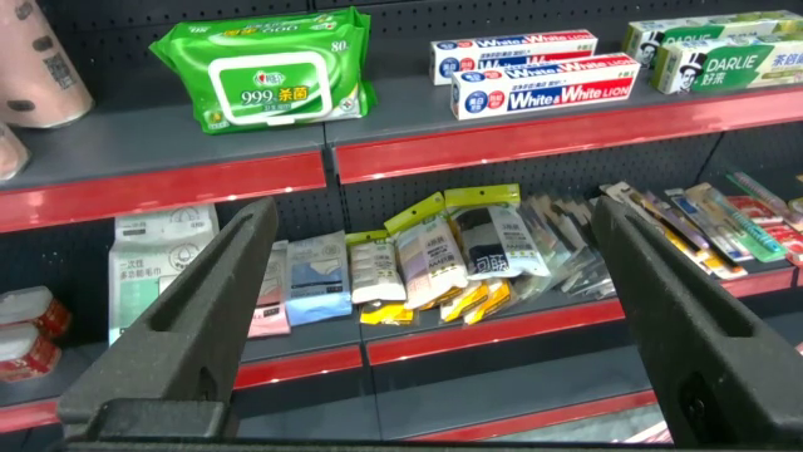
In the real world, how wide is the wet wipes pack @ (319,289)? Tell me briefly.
Close to 11 cm.

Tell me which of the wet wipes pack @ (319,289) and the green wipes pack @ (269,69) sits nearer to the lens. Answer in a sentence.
The closer one is the green wipes pack.

